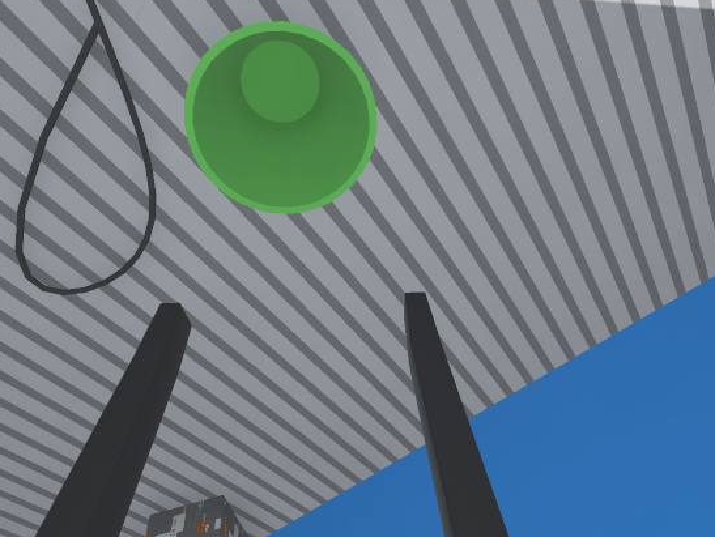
**Question:** Estimate depth: the cup at pixel (280,116). Give it in centimetres. Answer in JSON.
**Answer:** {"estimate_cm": 26.4}

**Question:** How far is the spot at pixel (292,54) from me, looking through this camera? Give it in centimetres. Answer in JSON.
**Answer:** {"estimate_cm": 24.8}

**Question:** camera to the spot at pixel (659,461) distance pls
Give it in centimetres. Answer in JSON.
**Answer:** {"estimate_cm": 47.3}

**Question:** How far away does the spot at pixel (315,465) sit from the point where this was shot? Give it in centimetres. Answer in JSON.
**Answer:** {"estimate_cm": 44.0}

**Question:** Guess how far the spot at pixel (375,47) is from the lens. Give it in centimetres. Answer in JSON.
**Answer:** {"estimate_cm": 25.7}

**Question:** How far does the spot at pixel (281,414) lie from the point of view of this shot? Give it in centimetres. Answer in JSON.
**Answer:** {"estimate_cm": 39.7}

**Question:** What's the distance from my viewpoint to the spot at pixel (705,111)? Give it in centimetres. Answer in JSON.
**Answer:** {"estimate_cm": 31.0}

